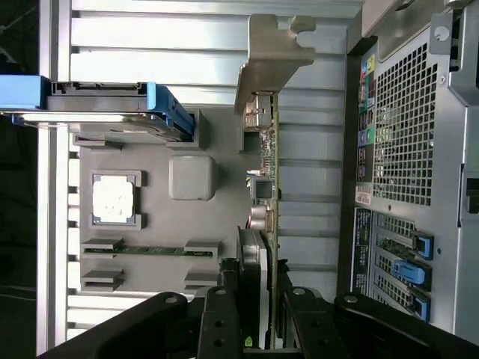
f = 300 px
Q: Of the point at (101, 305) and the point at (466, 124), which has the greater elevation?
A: It's the point at (466, 124).
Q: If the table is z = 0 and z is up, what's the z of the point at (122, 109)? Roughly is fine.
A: It's 15 cm up.
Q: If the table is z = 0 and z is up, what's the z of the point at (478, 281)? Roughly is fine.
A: Its height is 17 cm.
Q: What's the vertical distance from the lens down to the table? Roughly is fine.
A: It's 33 cm up.
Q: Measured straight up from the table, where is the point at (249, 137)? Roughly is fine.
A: Its height is 2 cm.
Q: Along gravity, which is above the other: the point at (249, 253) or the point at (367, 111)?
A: The point at (249, 253) is higher.
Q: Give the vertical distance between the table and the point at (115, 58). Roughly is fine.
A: It's 0 cm up.
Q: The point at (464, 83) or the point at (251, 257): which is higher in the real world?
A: The point at (251, 257) is higher.
